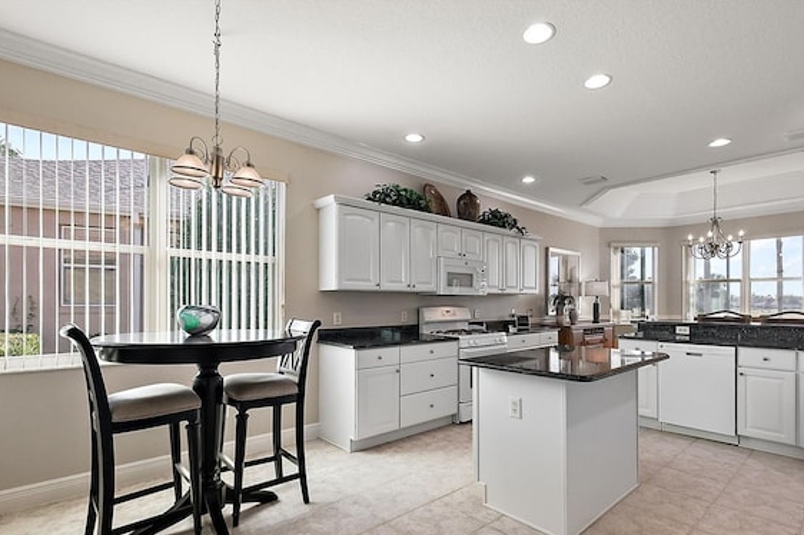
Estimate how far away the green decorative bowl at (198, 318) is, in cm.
240.0
